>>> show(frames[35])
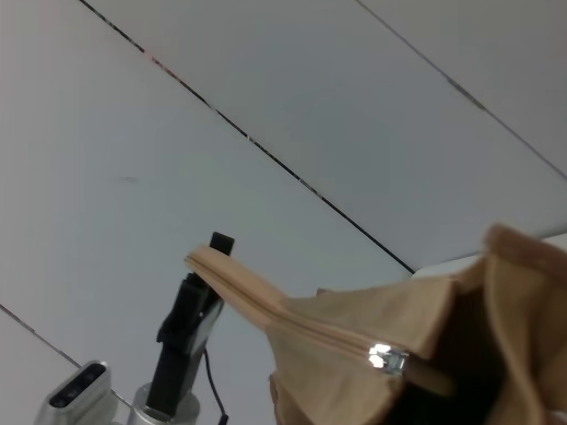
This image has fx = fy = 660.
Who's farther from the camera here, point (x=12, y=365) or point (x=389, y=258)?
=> point (x=389, y=258)
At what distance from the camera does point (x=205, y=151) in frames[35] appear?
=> about 37.9 inches
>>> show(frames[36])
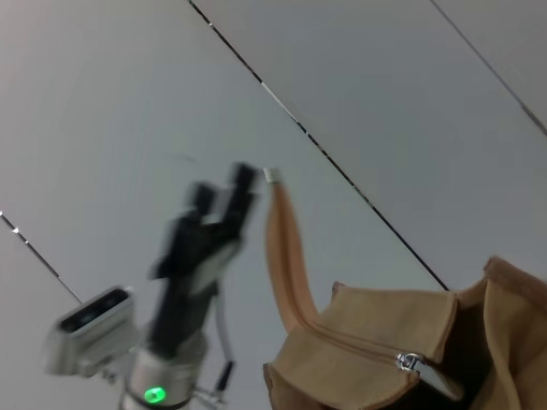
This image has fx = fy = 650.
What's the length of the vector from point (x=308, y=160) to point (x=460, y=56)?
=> about 12.1 inches
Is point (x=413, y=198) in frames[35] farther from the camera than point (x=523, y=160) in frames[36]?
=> yes
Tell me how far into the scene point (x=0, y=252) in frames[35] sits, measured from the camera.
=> about 33.8 inches
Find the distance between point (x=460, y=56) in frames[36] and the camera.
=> about 28.8 inches
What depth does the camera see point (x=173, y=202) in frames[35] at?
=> about 36.9 inches
